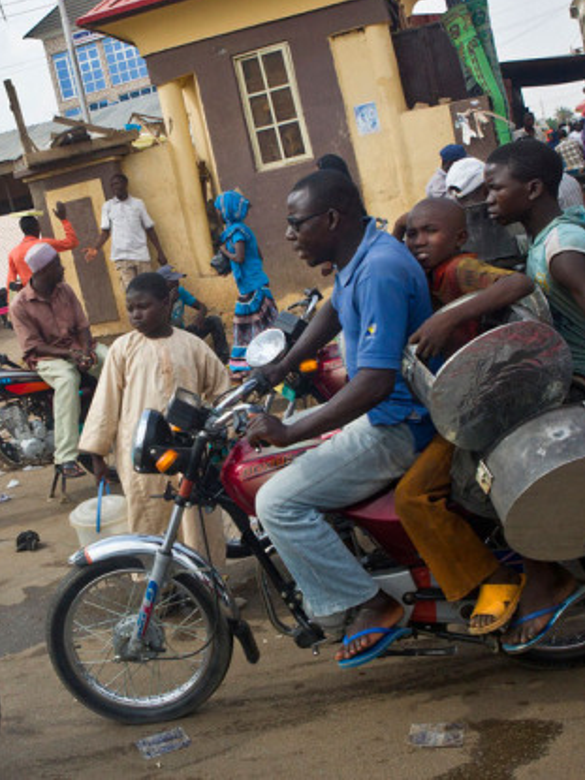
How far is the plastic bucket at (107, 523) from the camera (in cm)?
502.3
